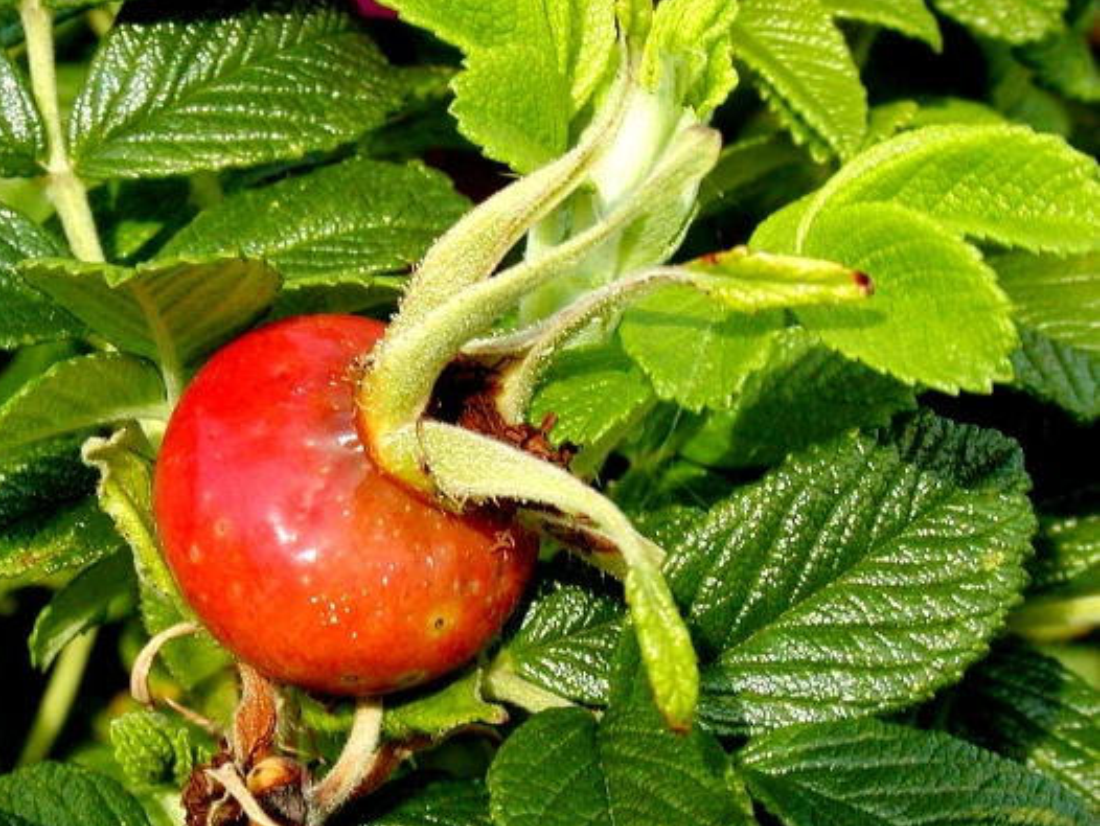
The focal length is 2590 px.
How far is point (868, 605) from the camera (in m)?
0.172
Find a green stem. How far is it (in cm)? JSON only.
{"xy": [55, 126], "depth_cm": 19.7}
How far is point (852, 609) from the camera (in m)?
0.173
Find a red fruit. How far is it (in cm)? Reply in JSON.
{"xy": [318, 523], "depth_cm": 15.7}
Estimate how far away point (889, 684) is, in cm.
17.0
